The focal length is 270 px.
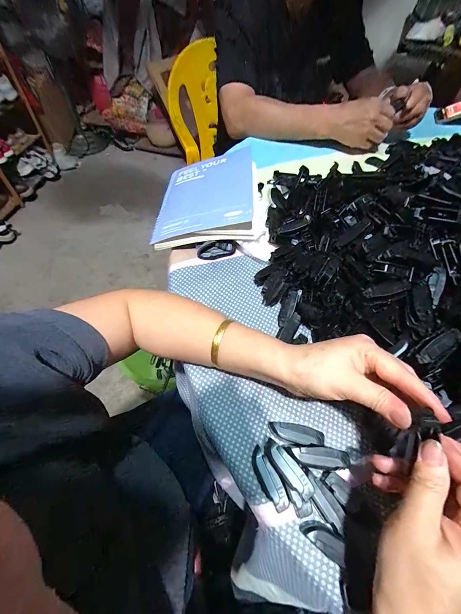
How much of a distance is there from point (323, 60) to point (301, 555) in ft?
3.75

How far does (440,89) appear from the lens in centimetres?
157.3

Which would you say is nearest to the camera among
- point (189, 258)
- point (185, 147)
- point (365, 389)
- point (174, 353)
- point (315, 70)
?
point (365, 389)

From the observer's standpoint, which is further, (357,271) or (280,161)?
(280,161)

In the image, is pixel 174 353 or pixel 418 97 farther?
pixel 418 97

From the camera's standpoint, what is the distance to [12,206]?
1912 mm

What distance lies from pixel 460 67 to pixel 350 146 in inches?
65.31

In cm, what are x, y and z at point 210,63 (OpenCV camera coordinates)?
(-8.6, -102.2, 111.6)

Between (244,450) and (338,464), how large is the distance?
0.09m

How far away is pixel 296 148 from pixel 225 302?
462 mm

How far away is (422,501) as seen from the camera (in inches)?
6.69

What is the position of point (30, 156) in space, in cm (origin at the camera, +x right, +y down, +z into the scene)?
(-144.0, -108.3, 191.7)

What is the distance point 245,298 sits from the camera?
38.6 centimetres

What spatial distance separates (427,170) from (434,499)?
15.61 inches

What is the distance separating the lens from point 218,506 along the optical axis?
70.2 cm

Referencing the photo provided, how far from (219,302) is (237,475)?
21.2 centimetres

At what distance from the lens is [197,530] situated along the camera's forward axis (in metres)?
0.67

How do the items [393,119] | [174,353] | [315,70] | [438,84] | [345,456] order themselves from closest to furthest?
1. [345,456]
2. [174,353]
3. [393,119]
4. [315,70]
5. [438,84]

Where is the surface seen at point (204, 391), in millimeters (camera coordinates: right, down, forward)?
(-30, 98, 307)

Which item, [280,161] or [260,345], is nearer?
[260,345]

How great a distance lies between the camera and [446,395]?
0.894ft

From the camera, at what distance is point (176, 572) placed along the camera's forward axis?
0.33m

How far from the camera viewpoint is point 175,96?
115.2 centimetres
